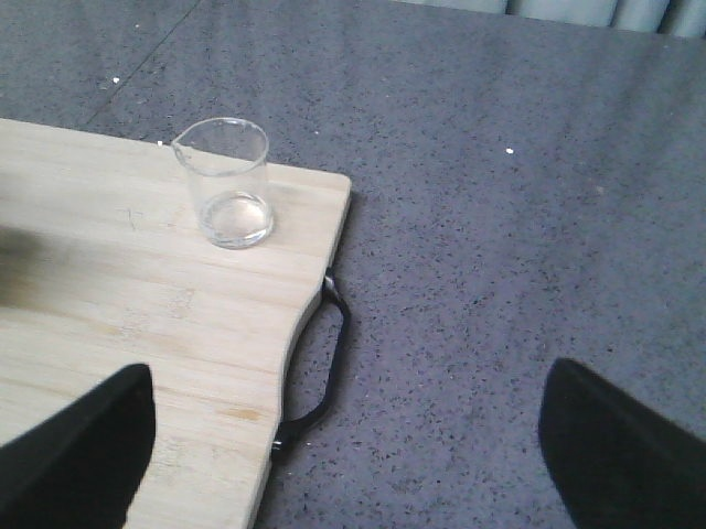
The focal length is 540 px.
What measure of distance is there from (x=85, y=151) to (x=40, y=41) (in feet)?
0.681

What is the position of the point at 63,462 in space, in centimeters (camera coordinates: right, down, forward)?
(-4.4, 3.1, 8.2)

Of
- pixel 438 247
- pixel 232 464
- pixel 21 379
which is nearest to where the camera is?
pixel 232 464

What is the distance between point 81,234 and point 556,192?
0.316m

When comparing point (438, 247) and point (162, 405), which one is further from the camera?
point (438, 247)

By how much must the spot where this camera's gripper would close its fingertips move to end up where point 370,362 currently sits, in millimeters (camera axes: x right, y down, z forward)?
(6, 27, 172)

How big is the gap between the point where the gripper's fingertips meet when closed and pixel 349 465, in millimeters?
151

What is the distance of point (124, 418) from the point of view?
0.100 meters

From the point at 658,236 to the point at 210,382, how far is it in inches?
11.91

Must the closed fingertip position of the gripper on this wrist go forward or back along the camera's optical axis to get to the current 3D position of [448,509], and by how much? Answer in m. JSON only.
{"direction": "forward", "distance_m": 0.124}

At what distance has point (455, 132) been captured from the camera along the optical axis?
437 millimetres

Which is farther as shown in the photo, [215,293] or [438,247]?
[438,247]

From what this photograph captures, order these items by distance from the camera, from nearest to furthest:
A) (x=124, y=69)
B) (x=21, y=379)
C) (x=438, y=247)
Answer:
1. (x=21, y=379)
2. (x=438, y=247)
3. (x=124, y=69)

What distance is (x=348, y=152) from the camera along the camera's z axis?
0.412 meters

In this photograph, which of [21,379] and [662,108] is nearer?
[21,379]

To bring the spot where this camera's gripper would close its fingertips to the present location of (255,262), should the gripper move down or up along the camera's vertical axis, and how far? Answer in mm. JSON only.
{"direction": "up", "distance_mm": 26}

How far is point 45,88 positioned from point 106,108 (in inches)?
2.43

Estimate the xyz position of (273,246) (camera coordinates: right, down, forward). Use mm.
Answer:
(-50, -4, 320)

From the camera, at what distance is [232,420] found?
246 mm

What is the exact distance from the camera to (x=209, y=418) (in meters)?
0.246

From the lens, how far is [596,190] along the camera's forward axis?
1.299 feet

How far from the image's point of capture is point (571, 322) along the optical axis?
12.38 inches

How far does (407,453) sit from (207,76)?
365 mm

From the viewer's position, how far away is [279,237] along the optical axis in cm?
32.6

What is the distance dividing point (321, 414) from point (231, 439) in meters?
0.043

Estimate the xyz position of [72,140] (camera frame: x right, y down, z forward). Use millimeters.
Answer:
(-197, -78, 377)

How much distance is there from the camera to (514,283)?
332mm
